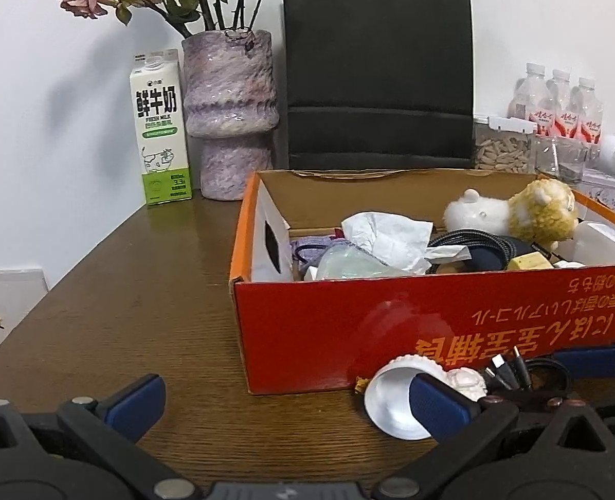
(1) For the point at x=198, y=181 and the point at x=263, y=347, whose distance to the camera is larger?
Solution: The point at x=198, y=181
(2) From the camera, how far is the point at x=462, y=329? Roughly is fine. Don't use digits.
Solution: Nineteen centimetres
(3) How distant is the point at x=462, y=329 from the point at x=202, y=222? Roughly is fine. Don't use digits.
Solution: Thirty-six centimetres
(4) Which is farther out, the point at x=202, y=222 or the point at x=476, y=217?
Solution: The point at x=202, y=222
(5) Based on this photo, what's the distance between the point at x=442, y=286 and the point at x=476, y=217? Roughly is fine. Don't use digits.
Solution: Twenty centimetres
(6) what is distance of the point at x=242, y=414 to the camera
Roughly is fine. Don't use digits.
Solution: Nineteen centimetres
